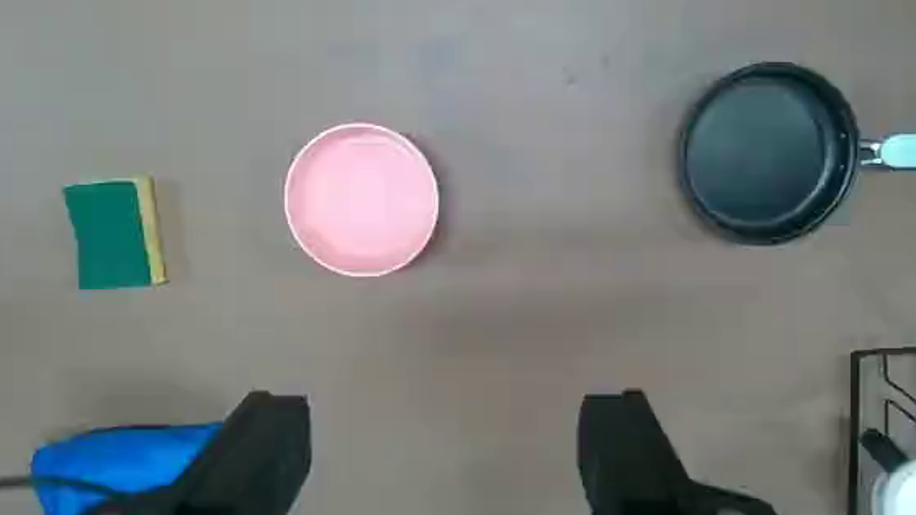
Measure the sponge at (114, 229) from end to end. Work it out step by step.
Actual size ≈ 10.3 cm
Edge pixels: (108, 180), (122, 289)
Size in pixels = √((122 - 108)² + (289 - 180)²) = 110 px
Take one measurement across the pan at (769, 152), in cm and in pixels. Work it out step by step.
Actual size ≈ 14.2 cm
Edge pixels: (775, 62), (840, 203)
Size in pixels = √((840 - 775)² + (203 - 62)²) = 155 px
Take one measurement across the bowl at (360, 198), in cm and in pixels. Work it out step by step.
Actual size ≈ 13.5 cm
Edge pixels: (283, 200), (439, 200)
Size in pixels = 439 - 283 = 156 px
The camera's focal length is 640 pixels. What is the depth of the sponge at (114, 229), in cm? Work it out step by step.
Distance from the camera = focal length · actual size / size in pixels = 640 · 10.3 / 110 = 59.9 cm
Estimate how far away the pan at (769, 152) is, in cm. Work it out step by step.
Distance from the camera = focal length · actual size / size in pixels = 640 · 14.2 / 155 = 58.6 cm
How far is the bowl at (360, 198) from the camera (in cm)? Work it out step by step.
Distance from the camera = focal length · actual size / size in pixels = 640 · 13.5 / 156 = 55.4 cm
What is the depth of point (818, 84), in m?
0.561
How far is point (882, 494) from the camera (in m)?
0.527
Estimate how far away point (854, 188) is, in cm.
59.6
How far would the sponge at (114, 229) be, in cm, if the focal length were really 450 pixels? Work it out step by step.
Distance from the camera = focal length · actual size / size in pixels = 450 · 10.3 / 110 = 42.1 cm
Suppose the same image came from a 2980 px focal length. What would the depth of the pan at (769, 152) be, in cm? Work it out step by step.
Distance from the camera = focal length · actual size / size in pixels = 2980 · 14.2 / 155 = 273.0 cm
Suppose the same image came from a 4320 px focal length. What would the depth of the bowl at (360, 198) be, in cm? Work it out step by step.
Distance from the camera = focal length · actual size / size in pixels = 4320 · 13.5 / 156 = 373.8 cm
